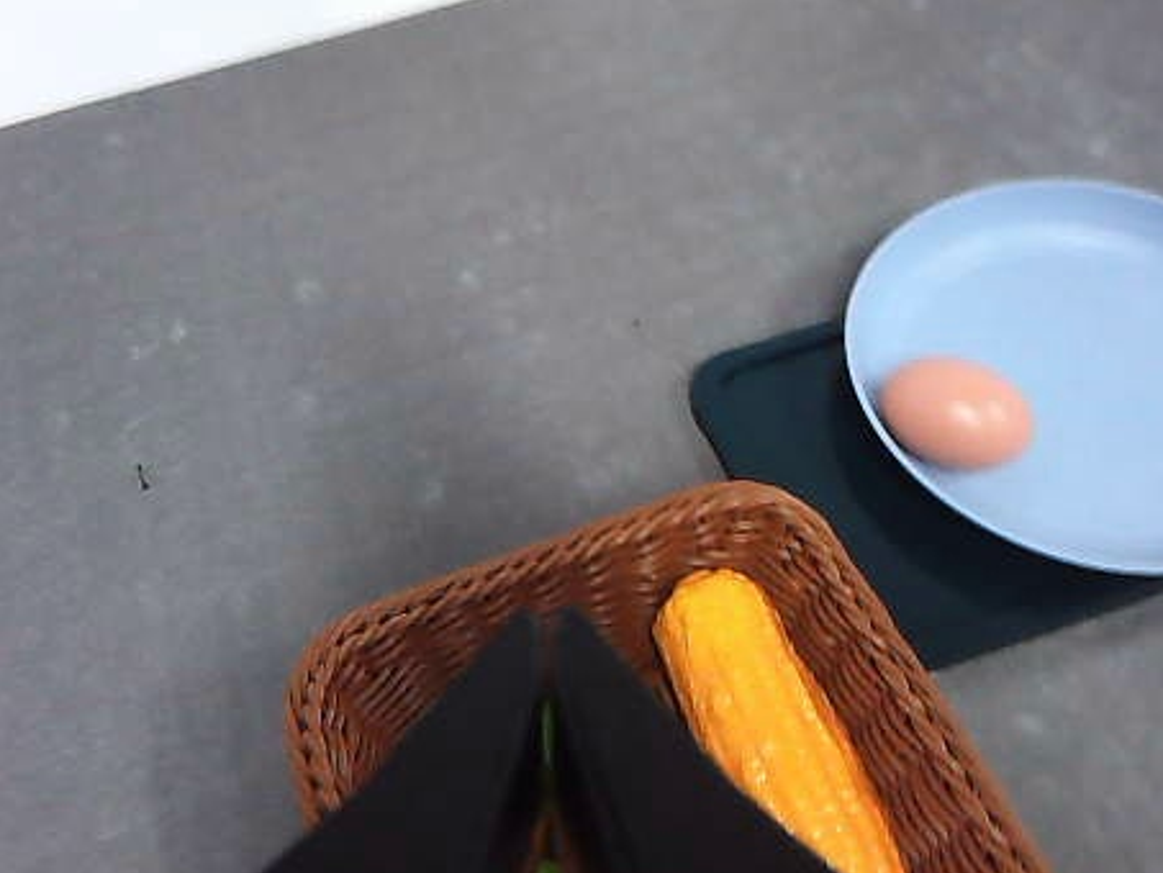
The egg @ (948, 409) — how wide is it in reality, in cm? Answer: 6.0cm
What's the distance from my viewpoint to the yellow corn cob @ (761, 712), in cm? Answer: 37.8cm
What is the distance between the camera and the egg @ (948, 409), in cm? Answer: 47.7cm
